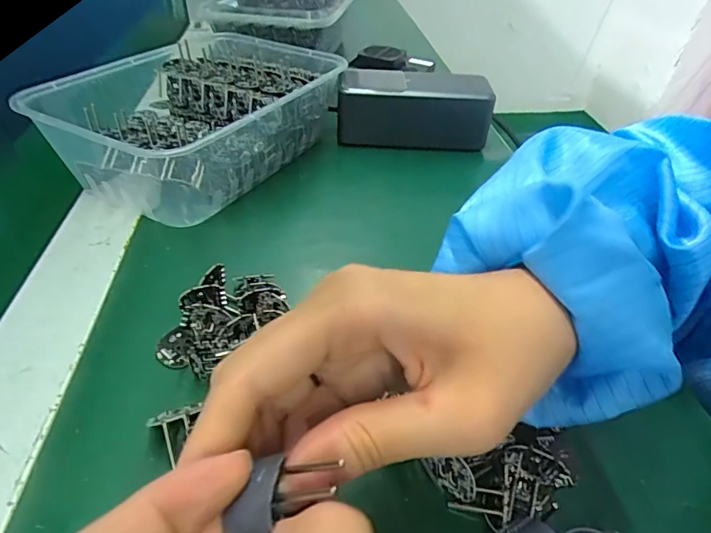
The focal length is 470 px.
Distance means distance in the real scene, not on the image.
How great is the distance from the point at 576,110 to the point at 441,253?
2297 mm

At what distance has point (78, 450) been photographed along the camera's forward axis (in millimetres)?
193

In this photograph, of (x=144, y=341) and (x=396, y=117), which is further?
(x=396, y=117)

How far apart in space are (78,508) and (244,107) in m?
0.273

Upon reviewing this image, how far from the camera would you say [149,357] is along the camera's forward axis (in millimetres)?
229

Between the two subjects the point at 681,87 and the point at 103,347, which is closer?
the point at 103,347

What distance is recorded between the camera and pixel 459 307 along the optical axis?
0.442 feet

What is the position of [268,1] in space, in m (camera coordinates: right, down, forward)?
(-0.097, -0.295, 0.523)

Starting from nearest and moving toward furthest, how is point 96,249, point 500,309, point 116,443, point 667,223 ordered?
1. point 500,309
2. point 116,443
3. point 667,223
4. point 96,249

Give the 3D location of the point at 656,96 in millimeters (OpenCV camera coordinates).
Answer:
(1093, -618, 1715)

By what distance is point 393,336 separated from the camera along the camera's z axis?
12.9cm

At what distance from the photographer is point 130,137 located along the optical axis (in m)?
0.343

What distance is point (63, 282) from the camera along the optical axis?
0.273 meters

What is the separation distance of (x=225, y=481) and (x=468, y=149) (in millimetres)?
364

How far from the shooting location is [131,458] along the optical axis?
0.635ft

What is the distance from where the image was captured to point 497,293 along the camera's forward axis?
146 millimetres

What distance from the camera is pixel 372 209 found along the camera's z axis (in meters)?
0.418

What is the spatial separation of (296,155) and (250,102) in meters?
0.061

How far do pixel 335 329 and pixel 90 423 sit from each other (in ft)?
0.468

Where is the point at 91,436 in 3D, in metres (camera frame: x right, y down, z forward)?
(-0.112, 0.072, 0.198)

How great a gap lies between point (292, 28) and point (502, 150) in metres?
0.266

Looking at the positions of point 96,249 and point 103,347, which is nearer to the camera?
point 103,347

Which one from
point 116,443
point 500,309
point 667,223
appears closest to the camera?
point 500,309
